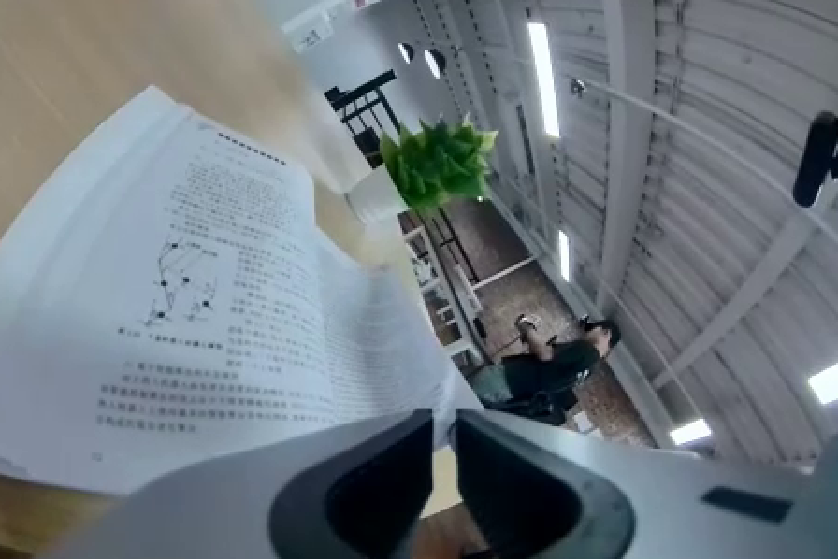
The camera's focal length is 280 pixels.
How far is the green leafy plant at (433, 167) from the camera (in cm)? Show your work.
True size: about 17.2 cm
Endpoints: (391, 174), (485, 160)
Apparent size = sqrt((485 - 391)^2 + (174 - 160)^2) = 95 px
Distance from the camera = focal length * true size / apparent size = 280 * 17.2 / 95 = 50.7 cm
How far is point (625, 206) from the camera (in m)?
2.74
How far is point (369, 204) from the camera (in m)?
0.51
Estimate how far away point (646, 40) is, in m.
1.49
